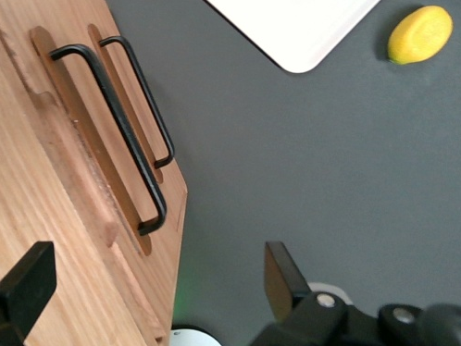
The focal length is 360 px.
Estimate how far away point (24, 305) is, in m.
0.11
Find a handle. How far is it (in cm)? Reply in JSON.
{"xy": [148, 227], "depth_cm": 30.0}
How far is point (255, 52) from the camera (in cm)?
51.7
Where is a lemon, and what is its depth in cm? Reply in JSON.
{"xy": [421, 33], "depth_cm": 45.3}
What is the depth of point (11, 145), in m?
0.23
